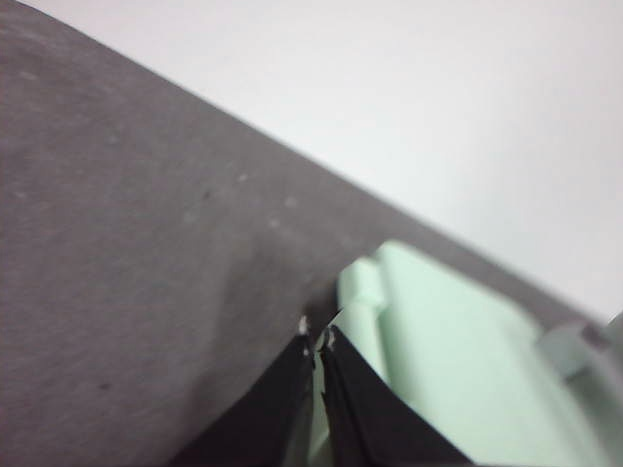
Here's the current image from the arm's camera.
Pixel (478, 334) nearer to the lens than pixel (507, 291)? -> Yes.
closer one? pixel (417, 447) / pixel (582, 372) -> Pixel (417, 447).
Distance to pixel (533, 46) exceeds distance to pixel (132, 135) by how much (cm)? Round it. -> ~17 centimetres.
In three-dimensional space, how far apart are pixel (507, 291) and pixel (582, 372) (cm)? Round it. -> ~43 centimetres.
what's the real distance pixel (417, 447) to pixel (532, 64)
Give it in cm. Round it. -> ~72 centimetres.
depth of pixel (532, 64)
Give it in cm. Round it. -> ~66 centimetres.
